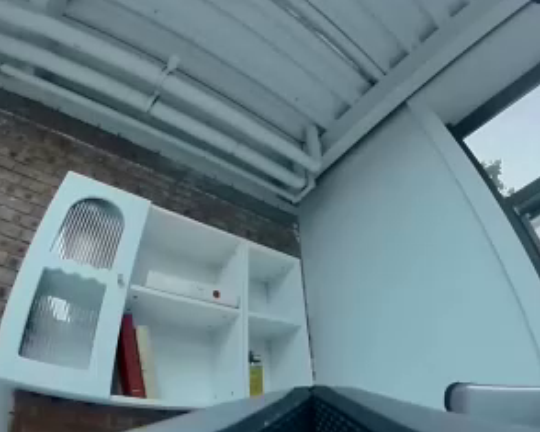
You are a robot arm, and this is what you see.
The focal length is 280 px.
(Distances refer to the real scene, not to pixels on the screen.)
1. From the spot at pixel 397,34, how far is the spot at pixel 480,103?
675 millimeters
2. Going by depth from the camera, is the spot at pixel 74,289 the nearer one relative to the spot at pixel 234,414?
no
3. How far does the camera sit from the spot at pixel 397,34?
1404 millimeters
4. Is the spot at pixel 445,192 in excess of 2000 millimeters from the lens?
no
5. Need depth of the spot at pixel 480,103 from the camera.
1435 millimeters
